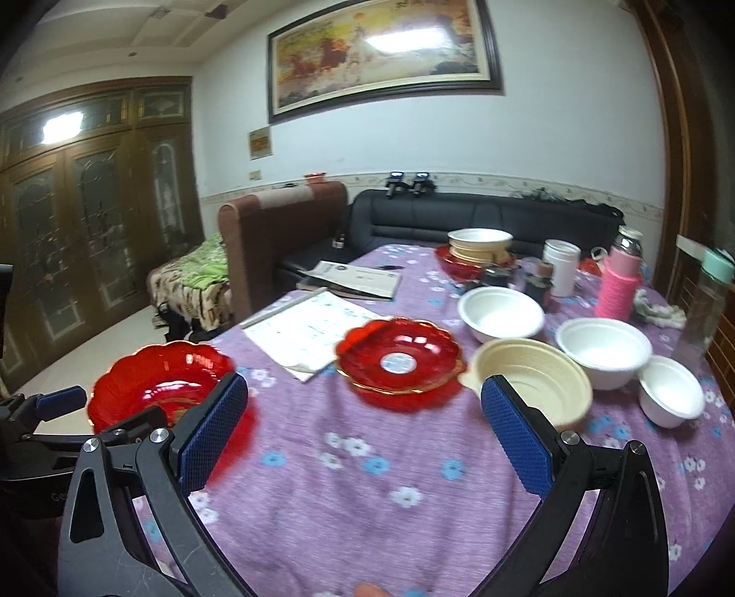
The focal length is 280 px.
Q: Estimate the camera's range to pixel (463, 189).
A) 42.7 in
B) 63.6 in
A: B
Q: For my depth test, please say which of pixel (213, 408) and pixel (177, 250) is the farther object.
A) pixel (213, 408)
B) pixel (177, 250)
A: B
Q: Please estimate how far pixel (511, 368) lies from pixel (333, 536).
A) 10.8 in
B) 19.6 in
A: A
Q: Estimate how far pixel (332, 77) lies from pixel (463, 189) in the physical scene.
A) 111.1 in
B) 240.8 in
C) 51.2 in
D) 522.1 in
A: C
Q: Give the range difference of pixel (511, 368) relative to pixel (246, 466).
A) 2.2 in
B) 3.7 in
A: B
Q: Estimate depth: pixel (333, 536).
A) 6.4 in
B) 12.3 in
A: A
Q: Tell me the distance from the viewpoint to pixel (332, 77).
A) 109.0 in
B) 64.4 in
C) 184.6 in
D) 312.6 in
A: B
